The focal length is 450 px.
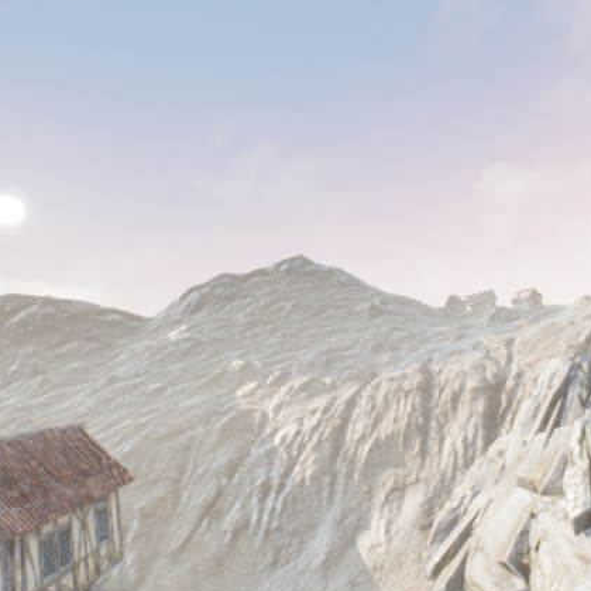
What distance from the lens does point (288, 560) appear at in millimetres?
35780

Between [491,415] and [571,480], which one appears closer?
[571,480]

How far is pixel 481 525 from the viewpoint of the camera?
27815mm

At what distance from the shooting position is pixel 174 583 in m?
36.4

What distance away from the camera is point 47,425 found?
73279mm

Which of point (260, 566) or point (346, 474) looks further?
point (346, 474)

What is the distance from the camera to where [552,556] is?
70.1 feet

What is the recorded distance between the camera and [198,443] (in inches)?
2201

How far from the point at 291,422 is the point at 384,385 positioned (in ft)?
38.6

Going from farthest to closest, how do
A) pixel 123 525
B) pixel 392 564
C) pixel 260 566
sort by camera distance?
pixel 123 525
pixel 260 566
pixel 392 564

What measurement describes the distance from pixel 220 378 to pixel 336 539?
4442 centimetres

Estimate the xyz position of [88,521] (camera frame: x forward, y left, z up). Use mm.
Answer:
(19923, 8028, -8900)

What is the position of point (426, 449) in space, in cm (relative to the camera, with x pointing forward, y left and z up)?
(4113, -1222, -1393)

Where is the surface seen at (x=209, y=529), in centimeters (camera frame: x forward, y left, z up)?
(4062, 677, -1944)

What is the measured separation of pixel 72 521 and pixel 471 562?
21510 millimetres

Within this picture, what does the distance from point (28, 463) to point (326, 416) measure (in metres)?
38.2

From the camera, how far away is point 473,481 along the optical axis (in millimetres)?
33661

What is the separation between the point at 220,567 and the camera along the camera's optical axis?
3685 centimetres

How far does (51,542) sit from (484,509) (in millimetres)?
24650

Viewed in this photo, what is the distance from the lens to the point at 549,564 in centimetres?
2127

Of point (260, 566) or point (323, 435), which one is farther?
point (323, 435)

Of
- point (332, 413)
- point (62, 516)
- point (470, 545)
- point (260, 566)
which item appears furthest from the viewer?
point (332, 413)

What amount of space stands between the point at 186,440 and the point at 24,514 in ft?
138
